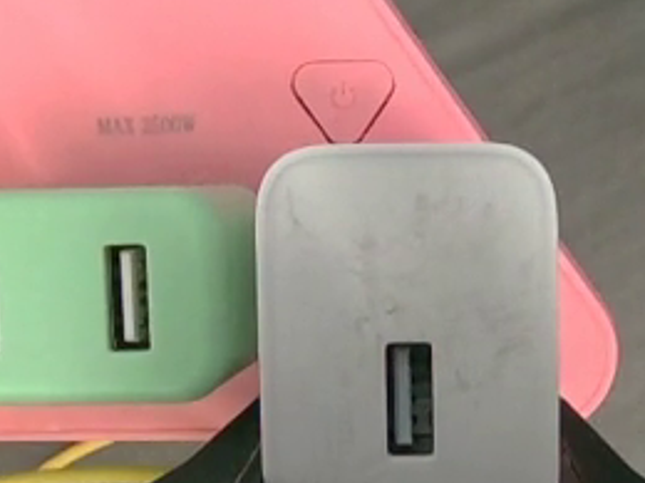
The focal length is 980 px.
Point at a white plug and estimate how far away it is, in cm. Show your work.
Position in the image: (408, 258)
Edges: (262, 398), (557, 392)
Span in the image = √((557 − 262)² + (398 − 392)²) = 295 px
Actual span ≈ 3.1 cm
Depth = focal length × actual span ÷ span in the image = 980 × 3.1 ÷ 295 = 10.3 cm
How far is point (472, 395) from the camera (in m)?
0.102
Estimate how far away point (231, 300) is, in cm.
11.2
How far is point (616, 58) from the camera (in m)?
0.192
